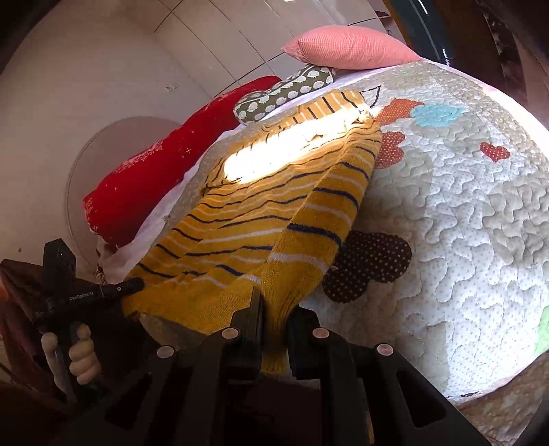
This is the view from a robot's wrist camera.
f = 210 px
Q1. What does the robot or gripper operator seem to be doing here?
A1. It seems to be handling a striped garment on a bed, perhaps to fold or straighten it.

Q2. Give me the depth of the sweater at 233,219. I need it in cm. Return JSON.
A2. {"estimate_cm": 31.1}

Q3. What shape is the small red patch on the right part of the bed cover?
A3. A heart

Q4. what depth is the quilt at 446,213 at
I need it in cm. Return JSON.
A4. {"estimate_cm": 13.5}

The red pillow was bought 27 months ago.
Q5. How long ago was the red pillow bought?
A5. The red pillow was bought 27 months ago.

Q6. Please compute the straight-line distance between the quilt at 446,213 and the spot at pixel 232,57. I need it in cm. Return JSON.
A6. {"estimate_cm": 252.5}

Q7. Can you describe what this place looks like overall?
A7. It is a wide, tilted view of a bed with a pale quilted cover decorated with colorful patches, and several pillows lie along its far side. A mustard-yellow striped garment is stretched across the bed toward dark gripper fingers at the bottom. Another dark gripper with pale fingertips is visible at the left.

Q8. Need depth of the spot at pixel 435,262 from the camera. I need it in cm. Return JSON.
A8. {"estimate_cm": 11.9}

